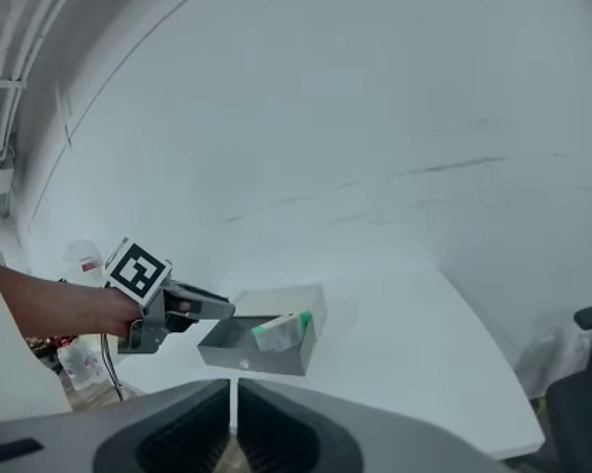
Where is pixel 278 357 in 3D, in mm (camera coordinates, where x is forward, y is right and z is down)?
(303, -19, 186)

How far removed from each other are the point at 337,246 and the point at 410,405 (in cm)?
52.6

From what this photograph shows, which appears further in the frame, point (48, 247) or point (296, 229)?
point (48, 247)

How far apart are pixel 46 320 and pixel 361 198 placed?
0.762m

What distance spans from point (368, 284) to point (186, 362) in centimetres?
53.3

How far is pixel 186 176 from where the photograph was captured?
0.791 meters

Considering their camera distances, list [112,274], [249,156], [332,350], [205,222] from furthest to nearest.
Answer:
[205,222] > [249,156] > [332,350] > [112,274]

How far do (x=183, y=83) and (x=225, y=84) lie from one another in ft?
0.636

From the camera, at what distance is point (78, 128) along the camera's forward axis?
88.4cm

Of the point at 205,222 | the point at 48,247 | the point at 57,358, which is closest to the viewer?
the point at 205,222

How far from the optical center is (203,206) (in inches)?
31.51

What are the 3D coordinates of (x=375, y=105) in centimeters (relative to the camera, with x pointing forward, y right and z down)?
(61.2, 24.4, -38.0)

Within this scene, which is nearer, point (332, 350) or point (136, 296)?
point (136, 296)

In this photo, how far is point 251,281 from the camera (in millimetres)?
818

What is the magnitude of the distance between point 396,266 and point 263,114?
64.5 cm

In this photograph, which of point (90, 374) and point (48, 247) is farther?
point (48, 247)

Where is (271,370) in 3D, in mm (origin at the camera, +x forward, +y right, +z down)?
(310, -30, 217)

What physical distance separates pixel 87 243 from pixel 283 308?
1.486 metres

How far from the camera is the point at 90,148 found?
2.916 ft

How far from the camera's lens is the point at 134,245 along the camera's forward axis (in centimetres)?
20.3

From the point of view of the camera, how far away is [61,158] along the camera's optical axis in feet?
3.233

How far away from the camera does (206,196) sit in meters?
0.789

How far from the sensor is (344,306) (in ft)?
1.730
